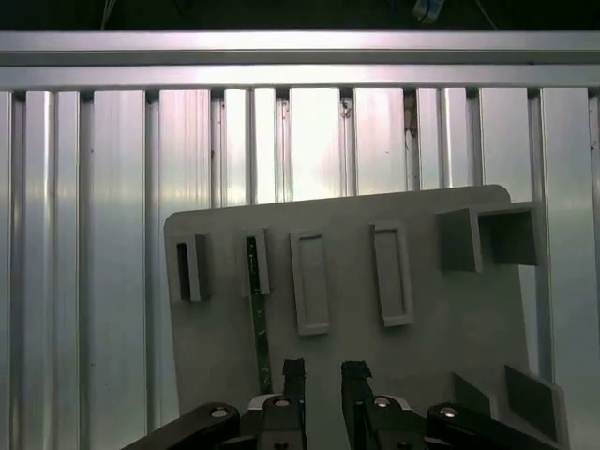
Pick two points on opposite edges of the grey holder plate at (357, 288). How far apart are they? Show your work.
Actual size ≈ 20.5 cm
Edge pixels: (174, 342), (522, 315)
Size in the image = √((522 − 174)² + (342 − 315)²) = 349 px
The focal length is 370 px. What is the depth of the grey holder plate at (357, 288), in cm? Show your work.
Distance from the camera = focal length × actual size / size in the image = 370 × 20.5 / 349 = 21.7 cm
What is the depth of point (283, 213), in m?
0.215
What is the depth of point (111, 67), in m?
0.225
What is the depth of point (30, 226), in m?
0.220
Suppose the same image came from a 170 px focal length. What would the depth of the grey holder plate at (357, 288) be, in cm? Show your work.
Distance from the camera = focal length × actual size / size in the image = 170 × 20.5 / 349 = 10.0 cm
